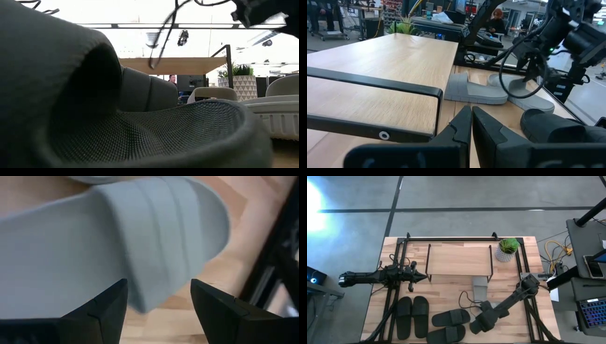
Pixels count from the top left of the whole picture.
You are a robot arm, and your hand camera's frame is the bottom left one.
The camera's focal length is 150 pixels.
the pale grey slide located at <140, 237> lateral side vs the fingertips:
left
wrist-cam vertical offset from the gripper's centerline to the pale grey slide located at <140, 237> (centimetres):
up: 2.8
